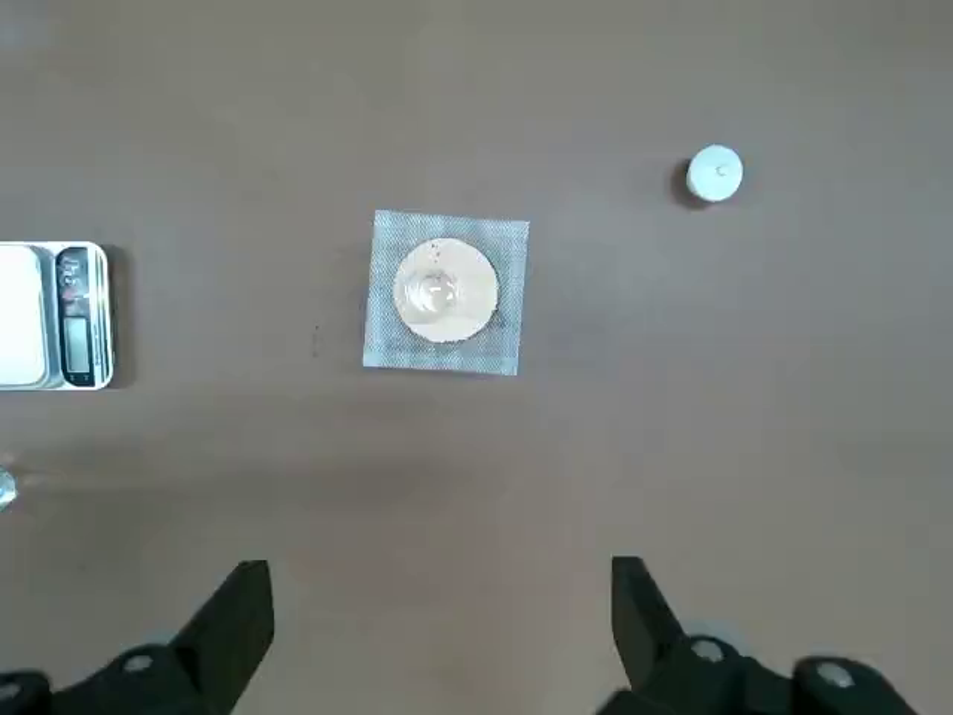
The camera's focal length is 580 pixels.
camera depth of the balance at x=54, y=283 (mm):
569
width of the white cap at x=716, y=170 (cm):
5
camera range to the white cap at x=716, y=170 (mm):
544
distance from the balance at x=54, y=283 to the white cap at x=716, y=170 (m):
0.66
